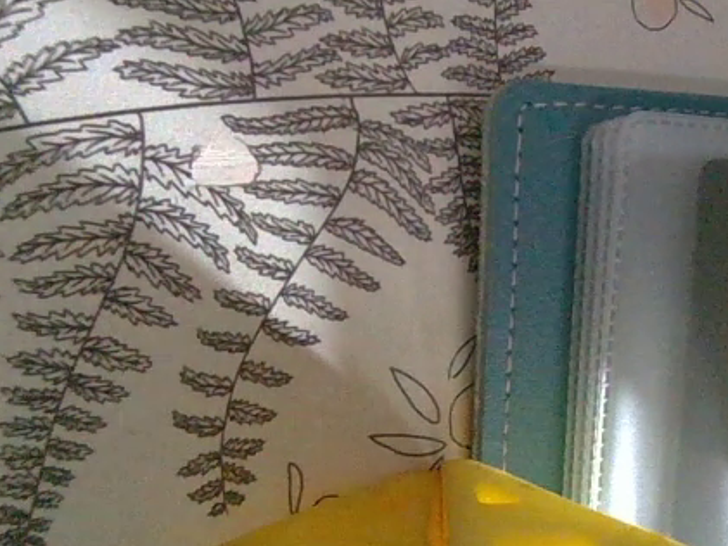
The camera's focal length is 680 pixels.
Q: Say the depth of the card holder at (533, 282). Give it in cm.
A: 9.2 cm
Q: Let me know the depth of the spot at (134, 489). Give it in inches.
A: 3.3 in
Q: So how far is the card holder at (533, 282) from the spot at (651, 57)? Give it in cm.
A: 4.0 cm
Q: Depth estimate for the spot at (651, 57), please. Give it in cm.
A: 9.8 cm
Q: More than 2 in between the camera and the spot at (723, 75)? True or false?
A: True
